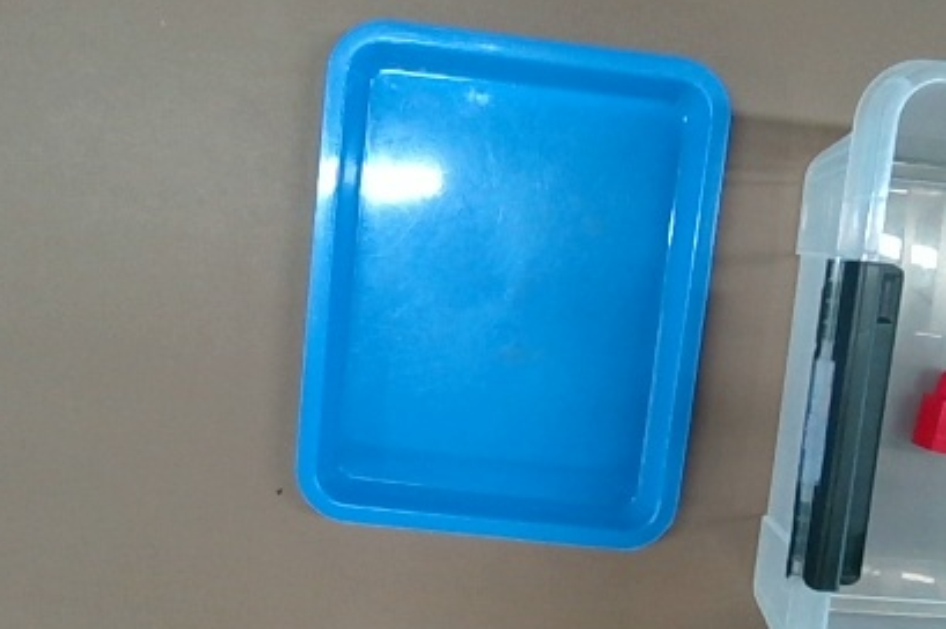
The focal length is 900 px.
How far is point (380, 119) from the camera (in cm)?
60.2
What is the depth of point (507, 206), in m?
0.615
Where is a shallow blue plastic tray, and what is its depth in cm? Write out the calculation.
Pixel: (514, 225)
Endpoints: (474, 531), (535, 40)
Size in pixels = sqrt((535 - 474)^2 + (531 - 40)^2) = 495 px
Real size ≈ 33.0 cm
Depth = focal length * real size / size in pixels = 900 * 33.0 / 495 = 60.0 cm
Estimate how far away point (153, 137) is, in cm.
59.8
